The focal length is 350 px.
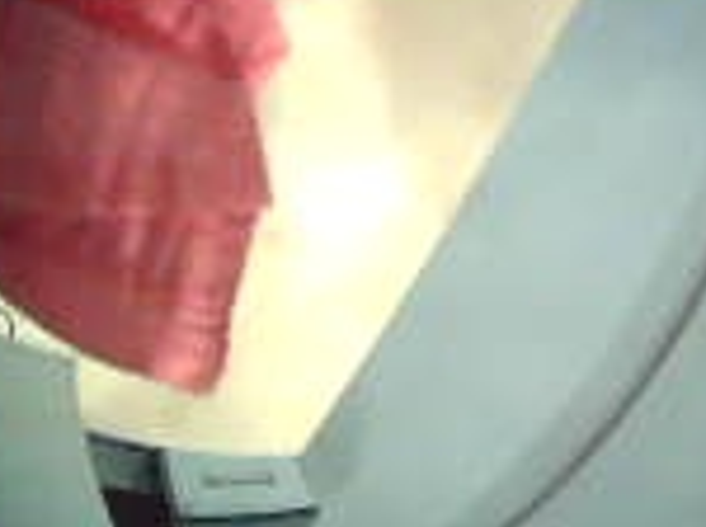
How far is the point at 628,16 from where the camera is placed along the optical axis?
0.47 metres

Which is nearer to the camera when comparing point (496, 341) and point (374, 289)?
point (374, 289)

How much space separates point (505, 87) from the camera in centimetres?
23.9

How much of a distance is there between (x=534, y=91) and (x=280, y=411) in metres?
0.78

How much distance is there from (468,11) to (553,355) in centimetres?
63.9

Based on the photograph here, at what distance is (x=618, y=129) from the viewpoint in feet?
1.71

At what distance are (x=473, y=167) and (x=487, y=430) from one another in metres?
0.65

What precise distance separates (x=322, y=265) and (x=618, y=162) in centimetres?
60.1

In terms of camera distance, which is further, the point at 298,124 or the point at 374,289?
the point at 374,289

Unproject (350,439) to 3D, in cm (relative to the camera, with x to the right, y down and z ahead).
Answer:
(-2.7, 50.2, 103.1)

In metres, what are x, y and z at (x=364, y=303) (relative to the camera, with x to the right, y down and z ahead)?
(0.009, 0.034, 0.313)

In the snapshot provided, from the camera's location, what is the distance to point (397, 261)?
301 mm

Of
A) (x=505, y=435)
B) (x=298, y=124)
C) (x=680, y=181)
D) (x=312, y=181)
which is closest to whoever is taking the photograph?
(x=298, y=124)

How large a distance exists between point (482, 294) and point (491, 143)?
534mm

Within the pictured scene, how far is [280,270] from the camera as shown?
26.3cm

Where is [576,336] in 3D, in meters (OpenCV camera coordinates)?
(0.394, 0.163, 0.593)

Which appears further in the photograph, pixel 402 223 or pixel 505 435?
pixel 505 435

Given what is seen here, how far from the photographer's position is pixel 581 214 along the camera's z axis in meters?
0.59

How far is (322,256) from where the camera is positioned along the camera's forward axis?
0.27 meters

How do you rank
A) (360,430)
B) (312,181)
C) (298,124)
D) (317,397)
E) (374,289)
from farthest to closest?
(360,430)
(317,397)
(374,289)
(312,181)
(298,124)

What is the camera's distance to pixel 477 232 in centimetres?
76.8

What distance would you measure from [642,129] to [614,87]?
0.12 meters

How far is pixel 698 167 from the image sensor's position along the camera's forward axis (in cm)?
41.2
